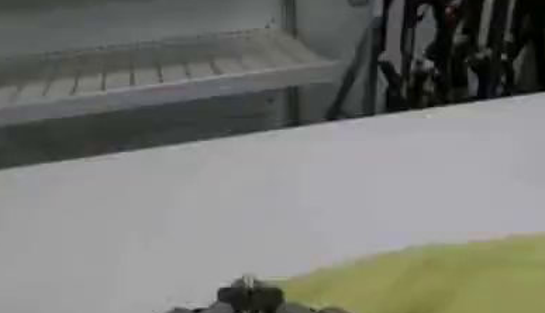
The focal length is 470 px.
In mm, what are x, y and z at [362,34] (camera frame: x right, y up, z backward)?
(236, 325, -1297)

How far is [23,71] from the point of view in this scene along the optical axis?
1.010 meters

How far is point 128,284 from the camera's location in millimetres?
280

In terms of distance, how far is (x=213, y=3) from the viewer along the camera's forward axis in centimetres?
119.9

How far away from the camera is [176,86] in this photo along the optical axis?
879mm

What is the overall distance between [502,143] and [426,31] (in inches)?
26.94

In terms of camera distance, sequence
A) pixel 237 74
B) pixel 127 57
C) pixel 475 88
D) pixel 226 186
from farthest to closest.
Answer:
pixel 475 88 > pixel 127 57 > pixel 237 74 > pixel 226 186

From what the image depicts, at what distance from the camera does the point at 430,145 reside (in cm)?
45.5

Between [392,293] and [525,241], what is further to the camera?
[525,241]

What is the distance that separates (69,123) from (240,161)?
88.0 cm

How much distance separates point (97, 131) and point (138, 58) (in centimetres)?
24.9

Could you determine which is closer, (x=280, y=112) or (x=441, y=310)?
(x=441, y=310)

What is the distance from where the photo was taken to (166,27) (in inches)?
46.70

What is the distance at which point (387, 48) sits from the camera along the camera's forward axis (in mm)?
1180

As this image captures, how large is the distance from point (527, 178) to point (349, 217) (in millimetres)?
157

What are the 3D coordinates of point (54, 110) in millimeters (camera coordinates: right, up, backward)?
(-405, 86, -827)

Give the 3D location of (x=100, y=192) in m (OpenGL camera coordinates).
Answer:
(-0.148, -0.031, -0.385)

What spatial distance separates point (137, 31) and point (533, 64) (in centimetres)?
109.2

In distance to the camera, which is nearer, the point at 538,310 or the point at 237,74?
the point at 538,310

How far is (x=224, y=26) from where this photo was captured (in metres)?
1.230

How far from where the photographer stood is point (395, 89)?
1.162 metres

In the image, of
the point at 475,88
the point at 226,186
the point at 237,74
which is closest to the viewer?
the point at 226,186

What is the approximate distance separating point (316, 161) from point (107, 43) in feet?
2.967
